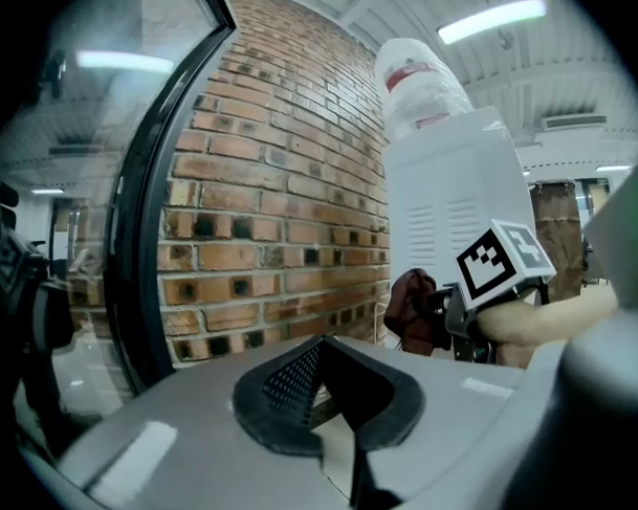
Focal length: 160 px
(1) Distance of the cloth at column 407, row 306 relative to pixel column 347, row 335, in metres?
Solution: It comes to 0.285 m.
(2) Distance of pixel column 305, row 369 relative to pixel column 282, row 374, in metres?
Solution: It comes to 0.021 m.
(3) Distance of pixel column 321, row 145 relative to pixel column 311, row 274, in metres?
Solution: It comes to 0.379 m.
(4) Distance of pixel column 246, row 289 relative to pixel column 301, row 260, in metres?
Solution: It comes to 0.141 m.
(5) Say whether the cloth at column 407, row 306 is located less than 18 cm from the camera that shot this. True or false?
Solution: False.
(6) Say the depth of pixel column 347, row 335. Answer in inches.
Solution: That's 18.1 in.
